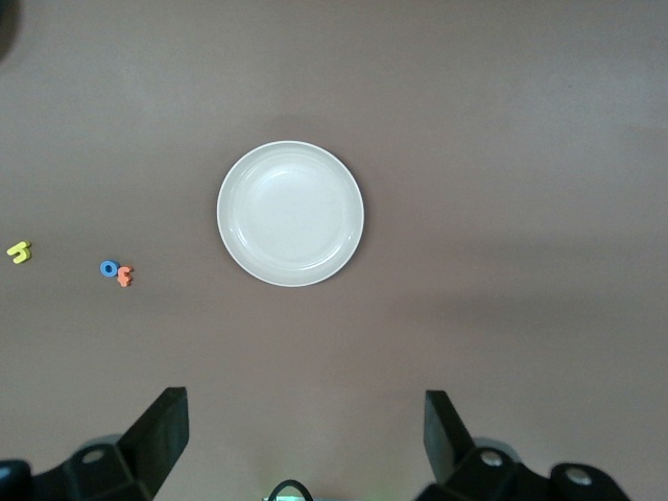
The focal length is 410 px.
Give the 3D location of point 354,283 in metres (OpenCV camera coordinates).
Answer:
(0.026, 0.046, 0.591)

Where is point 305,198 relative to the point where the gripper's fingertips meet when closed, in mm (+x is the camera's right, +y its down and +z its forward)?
(-32, -133, 395)

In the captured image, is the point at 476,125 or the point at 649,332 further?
the point at 649,332

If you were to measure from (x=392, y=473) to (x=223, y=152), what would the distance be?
575 mm

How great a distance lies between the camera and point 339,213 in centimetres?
56.0

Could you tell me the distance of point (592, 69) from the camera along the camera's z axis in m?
0.512

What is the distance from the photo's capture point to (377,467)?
0.668 meters

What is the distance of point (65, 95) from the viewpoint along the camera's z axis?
53.9cm

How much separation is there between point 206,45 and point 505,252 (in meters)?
0.492

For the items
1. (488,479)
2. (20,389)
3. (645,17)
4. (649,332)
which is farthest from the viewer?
(20,389)

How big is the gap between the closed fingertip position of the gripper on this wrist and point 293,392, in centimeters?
50.5

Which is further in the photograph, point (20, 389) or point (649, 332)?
point (20, 389)

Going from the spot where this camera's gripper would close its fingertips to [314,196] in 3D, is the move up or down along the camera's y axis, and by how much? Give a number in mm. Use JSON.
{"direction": "up", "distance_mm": 136}

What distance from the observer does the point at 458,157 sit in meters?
0.544

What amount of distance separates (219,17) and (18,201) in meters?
0.390

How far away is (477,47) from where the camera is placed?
1.674 ft

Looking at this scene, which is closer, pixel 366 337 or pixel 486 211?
pixel 486 211

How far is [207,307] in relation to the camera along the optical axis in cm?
60.8

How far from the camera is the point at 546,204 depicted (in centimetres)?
55.5

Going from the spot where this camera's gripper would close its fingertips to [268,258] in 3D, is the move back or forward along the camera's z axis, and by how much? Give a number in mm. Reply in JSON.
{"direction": "forward", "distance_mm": 416}

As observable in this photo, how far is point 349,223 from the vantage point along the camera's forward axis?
1.829 feet

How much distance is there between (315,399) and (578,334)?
0.413 m

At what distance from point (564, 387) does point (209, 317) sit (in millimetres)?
557

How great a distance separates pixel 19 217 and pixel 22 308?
0.143 meters

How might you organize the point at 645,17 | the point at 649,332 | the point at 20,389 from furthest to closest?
the point at 20,389, the point at 649,332, the point at 645,17

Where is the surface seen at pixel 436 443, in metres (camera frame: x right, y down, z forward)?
(0.032, 0.062, 0.130)

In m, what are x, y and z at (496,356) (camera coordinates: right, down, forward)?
(0.243, 0.159, 0.612)
